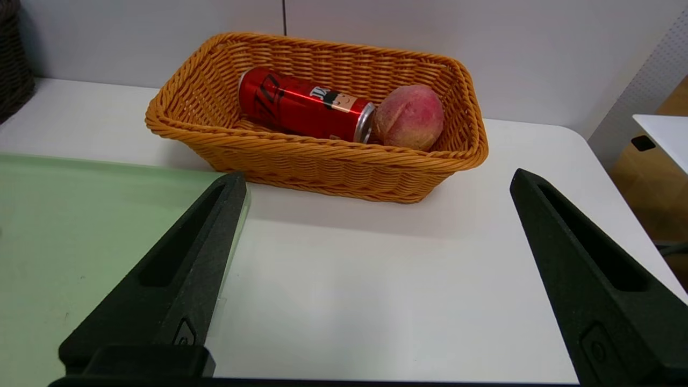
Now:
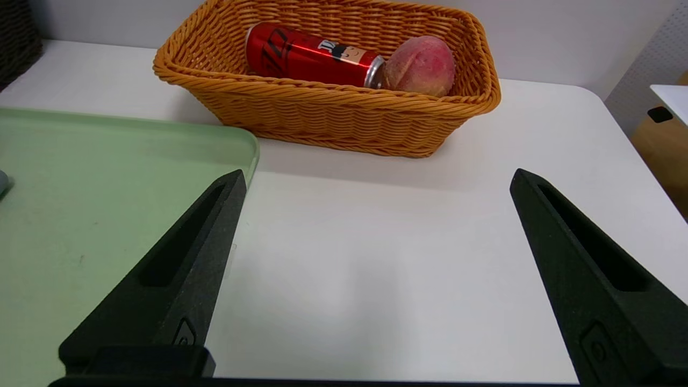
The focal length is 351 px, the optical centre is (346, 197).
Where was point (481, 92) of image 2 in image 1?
[469, 146]
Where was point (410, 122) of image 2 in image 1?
[400, 173]
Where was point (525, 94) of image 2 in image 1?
[512, 135]
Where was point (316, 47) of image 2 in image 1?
[308, 94]
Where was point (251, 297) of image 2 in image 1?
[241, 357]
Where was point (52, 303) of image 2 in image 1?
[32, 368]
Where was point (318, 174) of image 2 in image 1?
[309, 222]
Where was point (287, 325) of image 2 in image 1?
out of view
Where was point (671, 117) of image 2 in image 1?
[653, 146]
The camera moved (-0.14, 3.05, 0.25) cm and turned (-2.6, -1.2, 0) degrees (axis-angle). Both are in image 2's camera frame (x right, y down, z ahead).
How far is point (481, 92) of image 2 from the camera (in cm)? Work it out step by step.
In image 1: (469, 146)
Lens distortion: small
Without the rotation = (469, 146) rotated by (2.6, 1.2, 0) degrees = (478, 129)
Shift in y = 129 − 92 = 37 px
Pixels from centre = 129 − 197 = -68 px
Depth = (focal length × move down − pixels from centre × move ahead) ÷ shift = (351 × 3.05 − (-68) × 0.25) ÷ 37 = (1070.55 − (-17)) ÷ 37 = 1087.55 ÷ 37 = 29.4 cm
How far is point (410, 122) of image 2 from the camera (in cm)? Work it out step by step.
In image 1: (400, 173)
Lens distortion: small
Without the rotation = (400, 173) rotated by (2.6, 1.2, 0) degrees = (408, 157)
Shift in y = 157 − 122 = 35 px
Pixels from centre = 157 − 197 = -40 px
Depth = (focal length × move down − pixels from centre × move ahead) ÷ shift = (351 × 3.05 − (-40) × 0.25) ÷ 35 = (1070.55 − (-10)) ÷ 35 = 1080.55 ÷ 35 = 30.9 cm
